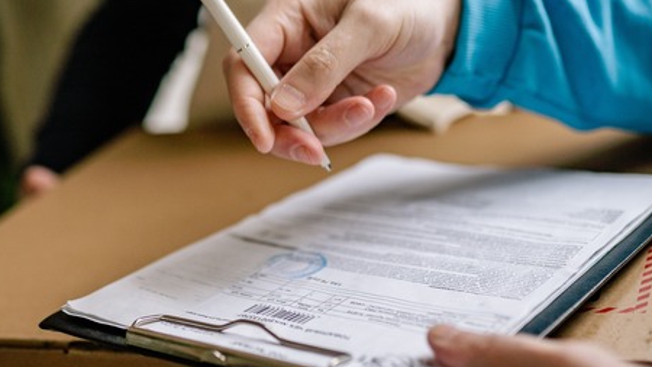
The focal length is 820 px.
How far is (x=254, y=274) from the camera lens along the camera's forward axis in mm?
411

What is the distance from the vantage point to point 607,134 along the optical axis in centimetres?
62

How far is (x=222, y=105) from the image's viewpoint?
0.76 m

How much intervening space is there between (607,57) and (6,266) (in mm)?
402

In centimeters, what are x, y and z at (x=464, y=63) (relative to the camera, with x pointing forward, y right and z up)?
(53, 9, 8)

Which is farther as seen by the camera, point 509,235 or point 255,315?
point 509,235

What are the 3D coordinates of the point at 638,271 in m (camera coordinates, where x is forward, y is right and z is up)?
(0.40, 0.15, -0.04)

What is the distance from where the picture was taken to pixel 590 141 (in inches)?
24.0

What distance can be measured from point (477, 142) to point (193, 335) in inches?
13.9

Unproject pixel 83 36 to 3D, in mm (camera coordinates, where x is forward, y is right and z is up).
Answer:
(873, -264, 159)

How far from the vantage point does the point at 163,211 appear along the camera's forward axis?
1.82 ft

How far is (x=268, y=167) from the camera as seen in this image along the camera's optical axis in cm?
62

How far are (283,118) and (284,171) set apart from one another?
0.57 ft

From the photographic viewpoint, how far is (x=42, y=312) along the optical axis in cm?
42

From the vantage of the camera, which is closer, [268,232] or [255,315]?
[255,315]

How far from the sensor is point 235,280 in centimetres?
41

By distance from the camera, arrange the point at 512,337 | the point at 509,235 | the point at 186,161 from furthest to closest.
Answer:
the point at 186,161
the point at 509,235
the point at 512,337

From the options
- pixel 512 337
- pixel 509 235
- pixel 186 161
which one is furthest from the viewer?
pixel 186 161

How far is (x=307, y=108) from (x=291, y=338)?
0.14 meters

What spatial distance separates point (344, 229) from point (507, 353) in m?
0.17

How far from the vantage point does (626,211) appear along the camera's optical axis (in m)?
0.45

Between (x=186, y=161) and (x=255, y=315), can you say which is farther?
(x=186, y=161)

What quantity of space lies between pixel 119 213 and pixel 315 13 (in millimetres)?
195
